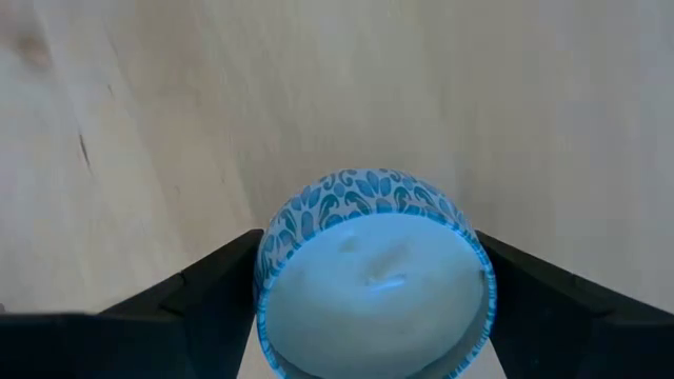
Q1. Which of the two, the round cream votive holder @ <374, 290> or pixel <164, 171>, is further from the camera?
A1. Pixel <164, 171>.

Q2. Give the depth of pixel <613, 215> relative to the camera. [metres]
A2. 0.273 m.

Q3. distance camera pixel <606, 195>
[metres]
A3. 0.272 m.

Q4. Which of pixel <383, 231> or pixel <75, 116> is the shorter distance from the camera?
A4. Pixel <383, 231>.

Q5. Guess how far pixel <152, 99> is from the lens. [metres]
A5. 0.270 m.

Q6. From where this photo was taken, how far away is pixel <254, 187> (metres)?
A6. 0.275 m.

